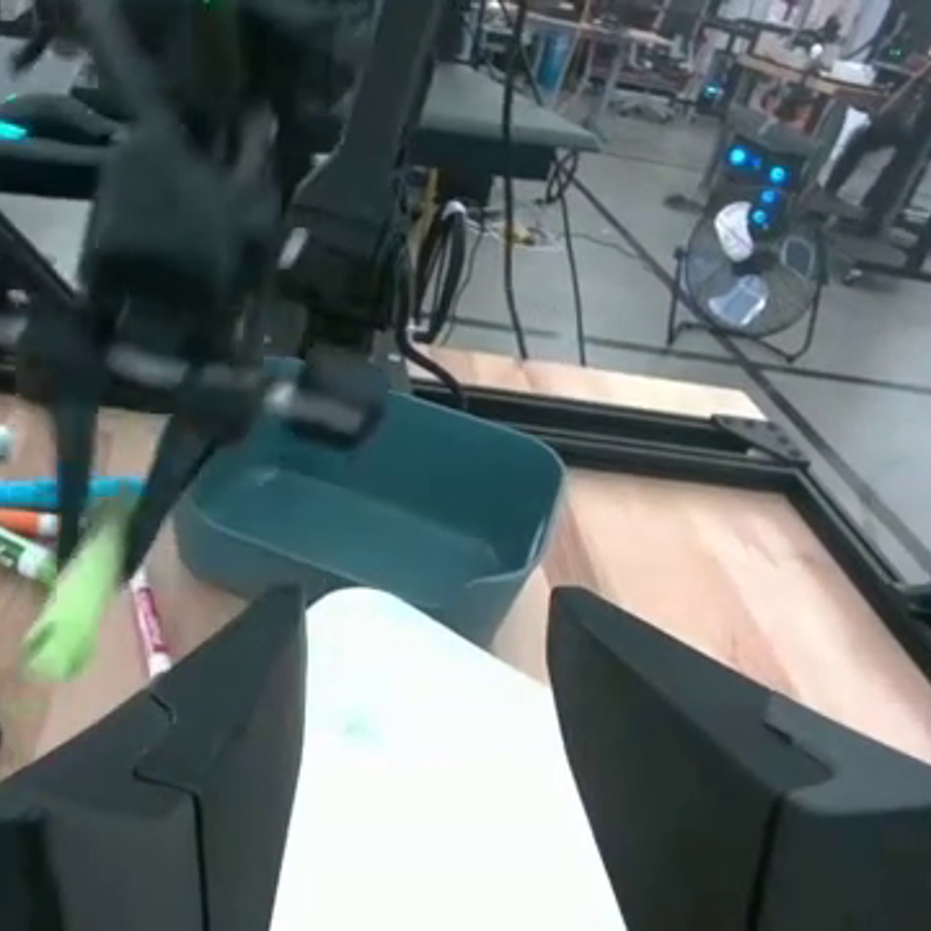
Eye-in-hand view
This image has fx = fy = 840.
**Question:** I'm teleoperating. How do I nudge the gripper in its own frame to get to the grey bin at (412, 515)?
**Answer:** right 2.6 centimetres / down 15.6 centimetres / forward 38.6 centimetres

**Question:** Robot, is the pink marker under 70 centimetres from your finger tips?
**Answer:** yes

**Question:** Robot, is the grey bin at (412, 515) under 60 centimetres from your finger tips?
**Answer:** yes

